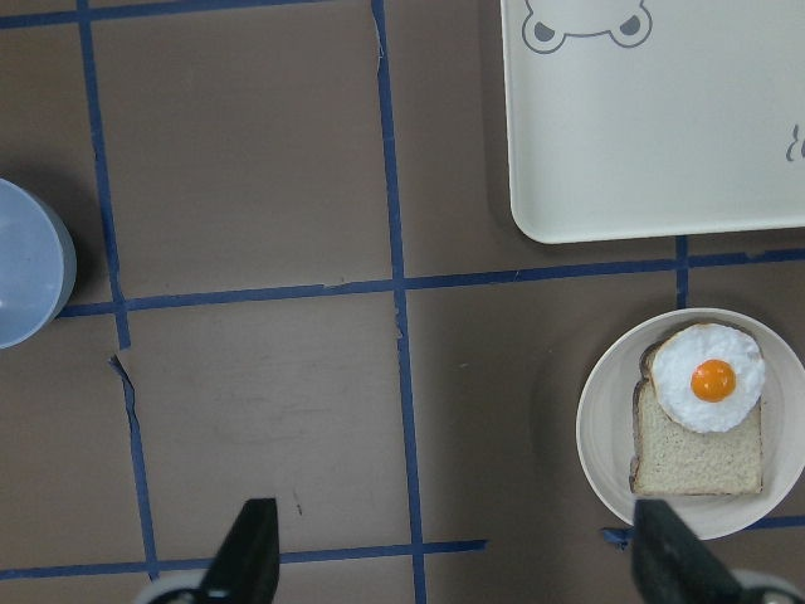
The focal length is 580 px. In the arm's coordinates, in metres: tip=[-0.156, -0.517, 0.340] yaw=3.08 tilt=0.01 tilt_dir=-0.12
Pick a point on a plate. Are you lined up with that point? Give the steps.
Plate: pixel (605, 441)
Spot straight below the gripper: (423, 328)
Error right in the picture: about 0.158 m
Error up in the picture: about -0.099 m
Picture right, in the arm's axes = (cos(yaw), sin(yaw)) = (cos(3.08), sin(3.08)) = (-0.998, 0.062)
Picture up, in the arm's axes = (-sin(yaw), cos(yaw)) = (-0.062, -0.998)
Move = error right * picture right + error up * picture up = 0.158 * (-0.998, 0.062) + (-0.099) * (-0.062, -0.998) = (-0.152, 0.109) m
Target = tip + move = (-0.156, -0.517) + (-0.152, 0.109) = (-0.308, -0.408) m
Distance to move = sqrt((-0.152)^2 + 0.109^2) = 0.187 m
Lined up (within 0.02 m)? 0.187 >= 0.02, so no
